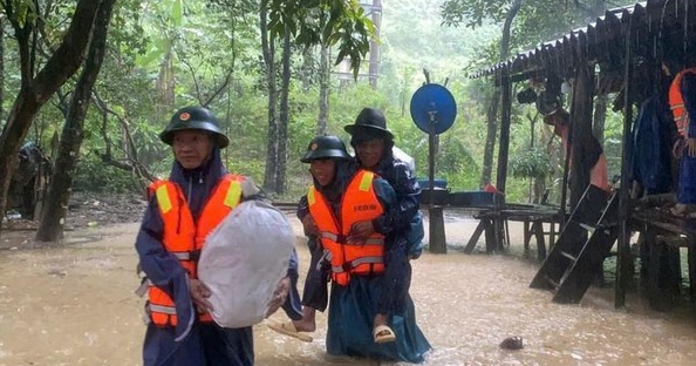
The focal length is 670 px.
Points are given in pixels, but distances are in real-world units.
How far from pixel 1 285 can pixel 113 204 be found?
27.9 feet

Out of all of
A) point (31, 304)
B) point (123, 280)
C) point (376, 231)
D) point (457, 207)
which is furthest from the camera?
point (457, 207)

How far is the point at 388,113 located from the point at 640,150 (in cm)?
1747

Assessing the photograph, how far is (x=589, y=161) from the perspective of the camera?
7952 millimetres

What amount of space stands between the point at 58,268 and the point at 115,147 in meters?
9.52

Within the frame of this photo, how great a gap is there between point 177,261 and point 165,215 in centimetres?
20

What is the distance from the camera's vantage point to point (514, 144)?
76.0ft

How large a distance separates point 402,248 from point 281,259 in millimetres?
1721

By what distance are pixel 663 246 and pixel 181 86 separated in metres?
19.3

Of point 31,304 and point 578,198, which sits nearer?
point 31,304

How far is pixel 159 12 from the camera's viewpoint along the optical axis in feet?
59.8

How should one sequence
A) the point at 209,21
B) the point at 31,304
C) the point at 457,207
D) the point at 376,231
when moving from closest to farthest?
the point at 376,231 → the point at 31,304 → the point at 457,207 → the point at 209,21

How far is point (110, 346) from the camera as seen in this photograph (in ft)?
15.4

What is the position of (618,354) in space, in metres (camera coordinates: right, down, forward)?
(1.95, 1.24, 4.83)

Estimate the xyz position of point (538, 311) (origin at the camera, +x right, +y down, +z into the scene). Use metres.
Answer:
(1.78, 1.20, 6.26)

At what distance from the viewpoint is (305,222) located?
4532mm

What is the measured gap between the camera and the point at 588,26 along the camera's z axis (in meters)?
6.47

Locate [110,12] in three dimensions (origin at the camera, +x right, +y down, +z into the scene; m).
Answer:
(-2.96, -2.12, 8.34)

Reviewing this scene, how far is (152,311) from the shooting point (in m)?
2.78

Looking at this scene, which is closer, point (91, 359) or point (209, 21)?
point (91, 359)

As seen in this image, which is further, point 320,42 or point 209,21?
point 209,21

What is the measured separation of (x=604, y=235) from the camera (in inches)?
266

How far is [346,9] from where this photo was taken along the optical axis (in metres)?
4.64
